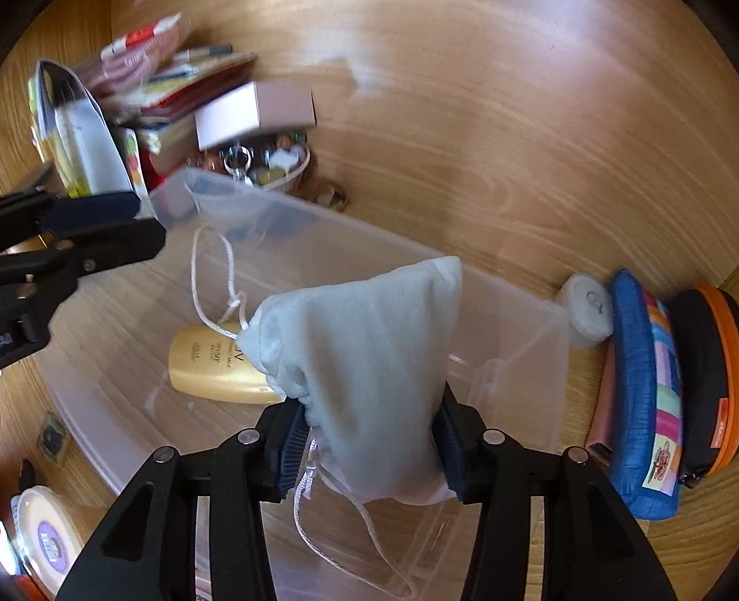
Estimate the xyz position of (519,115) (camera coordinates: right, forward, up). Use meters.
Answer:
(0.106, 0.157, 0.131)

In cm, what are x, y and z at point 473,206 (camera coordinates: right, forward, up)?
(8.7, 22.8, 7.9)

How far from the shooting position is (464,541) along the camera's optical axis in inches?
4.72

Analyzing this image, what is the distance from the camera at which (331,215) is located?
144 mm

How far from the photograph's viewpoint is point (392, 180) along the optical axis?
23.9cm

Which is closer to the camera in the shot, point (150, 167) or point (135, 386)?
point (135, 386)

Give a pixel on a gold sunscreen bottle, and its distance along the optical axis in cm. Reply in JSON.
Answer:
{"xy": [213, 368], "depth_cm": 13.6}

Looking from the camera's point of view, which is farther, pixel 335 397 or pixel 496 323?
pixel 496 323

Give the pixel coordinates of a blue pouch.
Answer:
[646, 402]

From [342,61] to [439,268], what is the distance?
7.60 inches

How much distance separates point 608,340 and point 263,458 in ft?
0.975

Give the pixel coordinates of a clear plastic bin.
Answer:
[538,354]

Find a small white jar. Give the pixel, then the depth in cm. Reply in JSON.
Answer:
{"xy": [585, 311], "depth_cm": 19.7}

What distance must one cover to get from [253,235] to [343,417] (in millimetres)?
149

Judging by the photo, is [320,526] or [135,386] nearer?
[320,526]

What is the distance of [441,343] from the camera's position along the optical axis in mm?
95

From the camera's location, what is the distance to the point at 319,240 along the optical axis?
0.156m

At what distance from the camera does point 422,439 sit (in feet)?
0.293

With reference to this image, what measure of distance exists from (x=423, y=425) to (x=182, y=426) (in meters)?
0.143

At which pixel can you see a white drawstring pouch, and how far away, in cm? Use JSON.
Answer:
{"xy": [366, 373], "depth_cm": 8.8}

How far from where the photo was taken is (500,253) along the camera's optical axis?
24.9 cm

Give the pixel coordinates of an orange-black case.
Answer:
(708, 373)

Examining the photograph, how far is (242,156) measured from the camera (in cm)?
19.1
